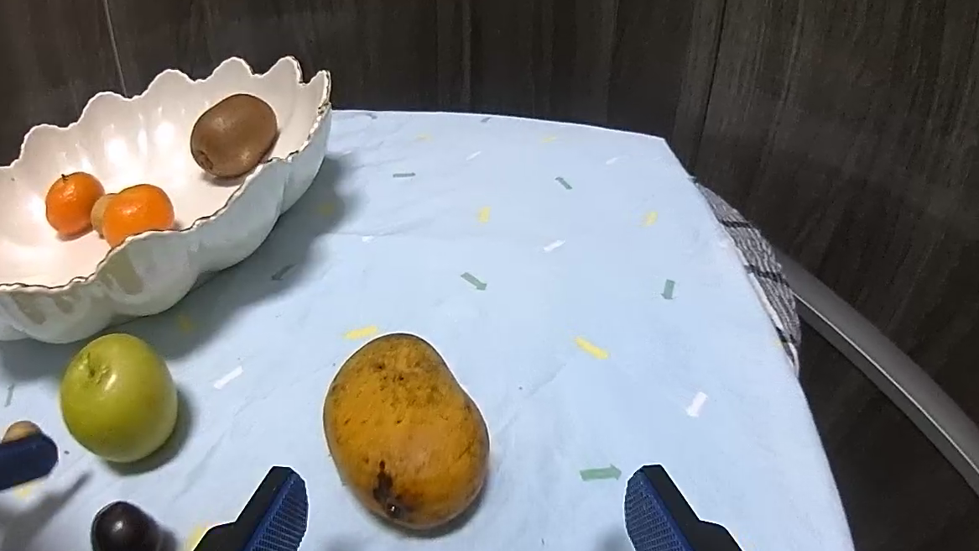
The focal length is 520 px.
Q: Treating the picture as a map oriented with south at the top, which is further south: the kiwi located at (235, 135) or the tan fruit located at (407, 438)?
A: The kiwi
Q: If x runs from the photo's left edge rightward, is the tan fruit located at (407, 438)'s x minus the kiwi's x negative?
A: No
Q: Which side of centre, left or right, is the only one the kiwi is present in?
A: Left
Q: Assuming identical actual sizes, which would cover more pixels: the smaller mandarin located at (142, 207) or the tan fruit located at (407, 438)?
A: The tan fruit
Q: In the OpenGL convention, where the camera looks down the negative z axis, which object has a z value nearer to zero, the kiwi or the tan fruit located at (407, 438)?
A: The tan fruit
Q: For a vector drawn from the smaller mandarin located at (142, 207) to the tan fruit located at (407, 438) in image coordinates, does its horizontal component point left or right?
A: Right
